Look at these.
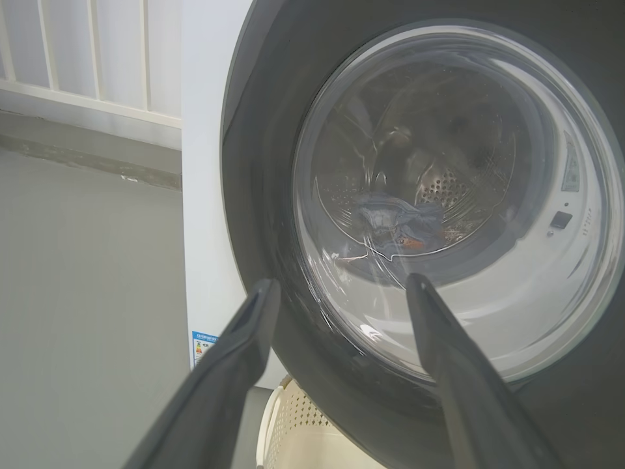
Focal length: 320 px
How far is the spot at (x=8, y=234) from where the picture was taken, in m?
0.900
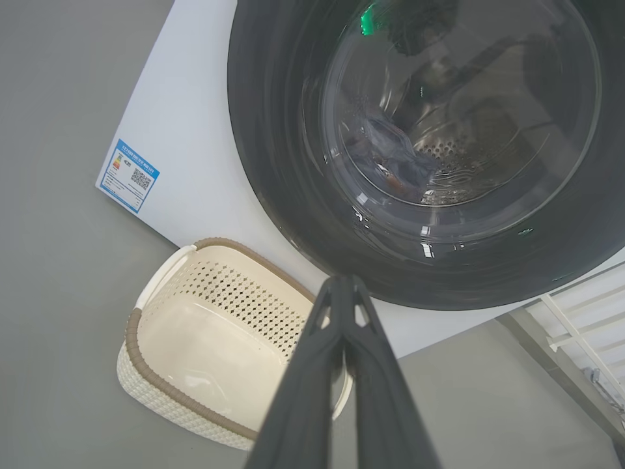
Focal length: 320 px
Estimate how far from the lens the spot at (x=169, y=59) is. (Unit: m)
0.378
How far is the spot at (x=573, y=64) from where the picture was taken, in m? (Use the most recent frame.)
0.266
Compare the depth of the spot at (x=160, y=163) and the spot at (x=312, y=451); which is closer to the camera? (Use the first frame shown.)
spot at (x=312, y=451)
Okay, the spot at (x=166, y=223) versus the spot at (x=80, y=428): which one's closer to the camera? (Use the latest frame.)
spot at (x=80, y=428)
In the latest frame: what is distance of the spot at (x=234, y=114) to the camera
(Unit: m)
0.361
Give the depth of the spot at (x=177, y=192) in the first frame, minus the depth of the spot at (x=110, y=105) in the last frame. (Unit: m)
0.568
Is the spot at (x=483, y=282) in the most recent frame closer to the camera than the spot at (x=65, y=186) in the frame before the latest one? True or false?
True
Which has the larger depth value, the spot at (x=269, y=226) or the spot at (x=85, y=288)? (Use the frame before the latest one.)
spot at (x=85, y=288)
